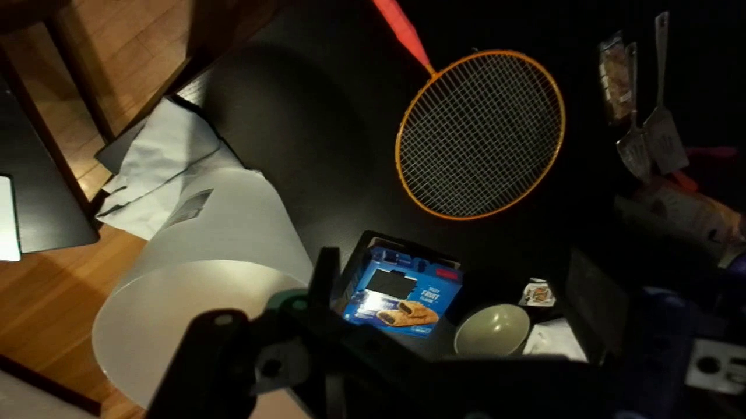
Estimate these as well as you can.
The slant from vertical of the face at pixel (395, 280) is 89°.
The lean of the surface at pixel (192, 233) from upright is 11°.
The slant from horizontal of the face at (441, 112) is 2°.
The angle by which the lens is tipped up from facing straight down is 32°.
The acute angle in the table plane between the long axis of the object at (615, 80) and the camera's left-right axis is 66°.
